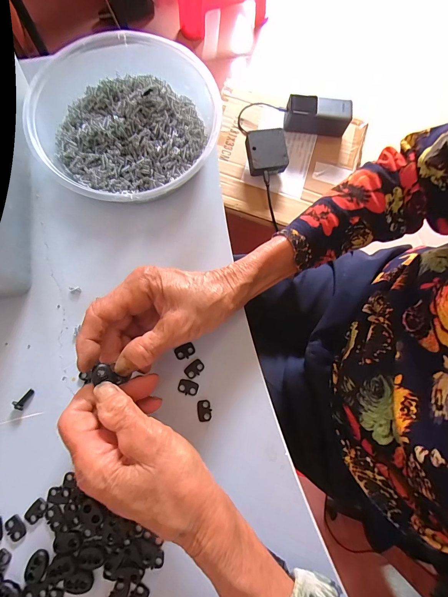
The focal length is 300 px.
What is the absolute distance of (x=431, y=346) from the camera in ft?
0.92

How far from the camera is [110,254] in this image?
0.991ft

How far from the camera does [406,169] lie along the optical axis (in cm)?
27.5

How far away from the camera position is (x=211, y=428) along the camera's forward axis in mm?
264

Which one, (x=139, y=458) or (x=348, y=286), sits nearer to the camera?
(x=139, y=458)

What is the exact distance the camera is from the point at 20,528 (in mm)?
241

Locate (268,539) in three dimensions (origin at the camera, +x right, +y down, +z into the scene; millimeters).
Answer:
(37, 199, 244)

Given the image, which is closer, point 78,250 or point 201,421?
point 201,421

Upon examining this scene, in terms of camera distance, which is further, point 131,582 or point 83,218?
point 83,218

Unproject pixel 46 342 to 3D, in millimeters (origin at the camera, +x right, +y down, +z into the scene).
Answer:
(-168, 42, 280)

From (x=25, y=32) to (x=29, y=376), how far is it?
1.53 m

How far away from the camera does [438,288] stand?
0.25m

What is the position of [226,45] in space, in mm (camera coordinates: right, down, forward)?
(13, -1139, 1330)

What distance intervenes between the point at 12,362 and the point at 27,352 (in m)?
0.01

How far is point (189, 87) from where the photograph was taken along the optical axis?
330mm

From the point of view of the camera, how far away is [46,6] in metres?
1.23

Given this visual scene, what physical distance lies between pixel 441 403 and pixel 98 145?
15.52 inches

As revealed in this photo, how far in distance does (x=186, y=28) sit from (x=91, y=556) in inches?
68.61

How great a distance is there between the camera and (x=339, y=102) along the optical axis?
1.971 ft

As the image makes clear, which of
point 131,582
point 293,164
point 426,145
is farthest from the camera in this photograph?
point 293,164

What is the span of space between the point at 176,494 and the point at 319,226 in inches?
9.33

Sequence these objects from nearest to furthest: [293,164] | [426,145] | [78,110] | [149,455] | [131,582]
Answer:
[149,455]
[131,582]
[426,145]
[78,110]
[293,164]

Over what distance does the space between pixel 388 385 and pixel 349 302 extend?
4.70 inches
